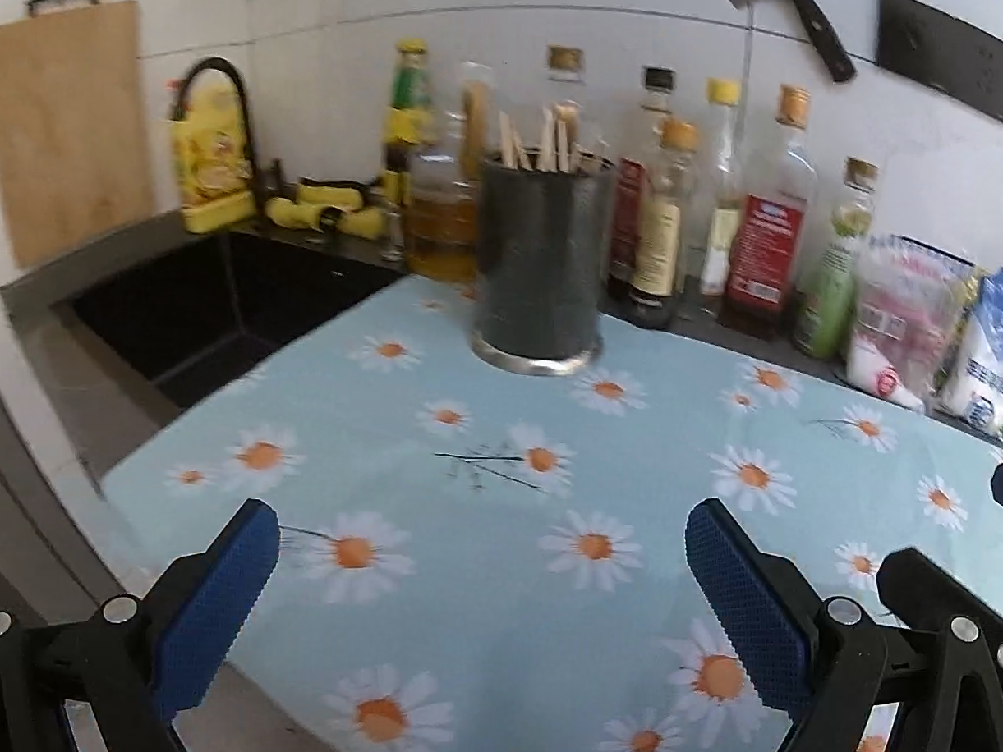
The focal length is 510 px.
To be horizontally centred in the photo, the bottles would need to move left.
In this photo, the way the dark holder at (537, 263) must go, left or right, to reach the bottles is right.
